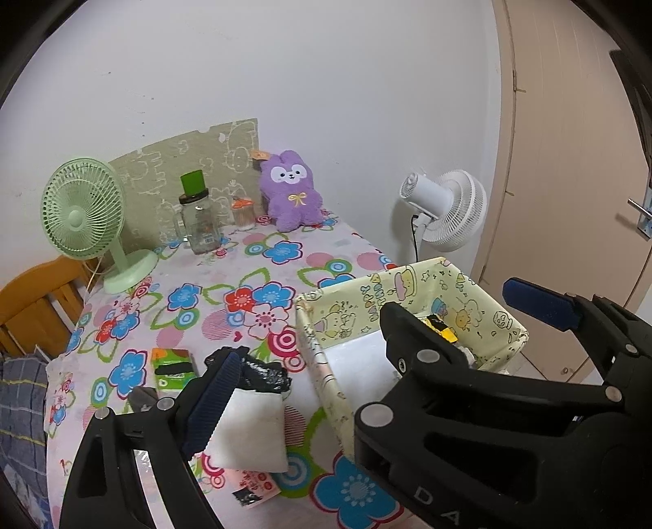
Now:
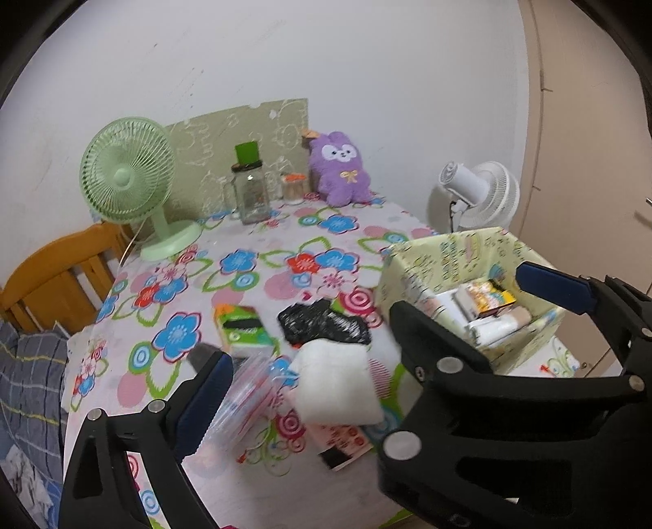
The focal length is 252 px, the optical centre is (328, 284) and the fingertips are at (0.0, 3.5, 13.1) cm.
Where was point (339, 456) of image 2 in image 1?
[251, 496]
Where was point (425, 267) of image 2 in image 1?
[345, 313]
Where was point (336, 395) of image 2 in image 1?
[249, 443]
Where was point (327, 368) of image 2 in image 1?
[241, 417]
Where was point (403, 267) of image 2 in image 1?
[303, 323]
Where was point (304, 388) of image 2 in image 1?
[221, 434]
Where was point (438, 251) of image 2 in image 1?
[359, 295]
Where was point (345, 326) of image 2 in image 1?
[262, 373]
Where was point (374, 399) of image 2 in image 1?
[283, 449]
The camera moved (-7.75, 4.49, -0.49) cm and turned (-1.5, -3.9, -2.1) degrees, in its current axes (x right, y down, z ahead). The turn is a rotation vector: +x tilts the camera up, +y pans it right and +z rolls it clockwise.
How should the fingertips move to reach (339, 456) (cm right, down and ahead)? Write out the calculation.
Match in image 1: (251, 496)
Lens distortion: too large to triangulate
Depth by eye ≈ 17.7 cm
Right of the camera ≈ 0.9 cm
Down from the camera ≈ 14.7 cm
Offset = (right, down, depth) - fingertips = (0.9, 14.7, 17.7) - (0.0, 3.5, 13.1) = (0.9, 11.2, 4.6) cm
Would closing now pinch that exact spot? no
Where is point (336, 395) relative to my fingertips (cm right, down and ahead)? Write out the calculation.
Match in image 1: (249, 443)
Lens distortion: too large to triangulate
Depth by eye ≈ 19.9 cm
Right of the camera ≈ 0.7 cm
Down from the camera ≈ 9.5 cm
Offset = (right, down, depth) - fingertips = (0.7, 9.5, 19.9) - (0.0, 3.5, 13.1) = (0.7, 6.0, 6.8) cm
Would closing now pinch that exact spot? no
